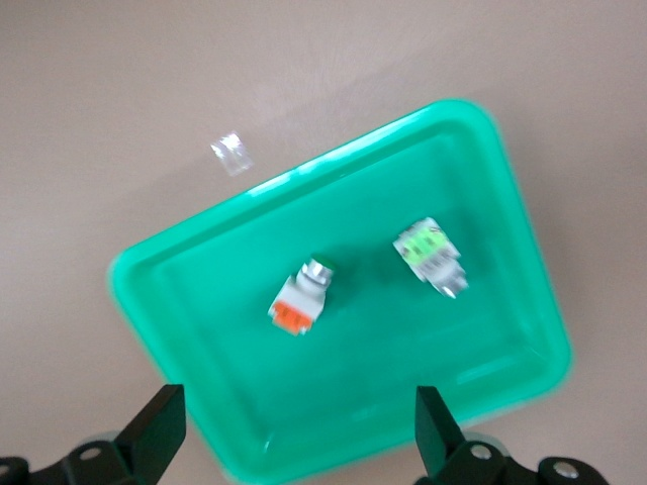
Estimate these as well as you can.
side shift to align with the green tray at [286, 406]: Left: 2.9 cm.
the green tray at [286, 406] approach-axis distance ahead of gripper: 20.8 cm.
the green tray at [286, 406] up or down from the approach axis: Down.
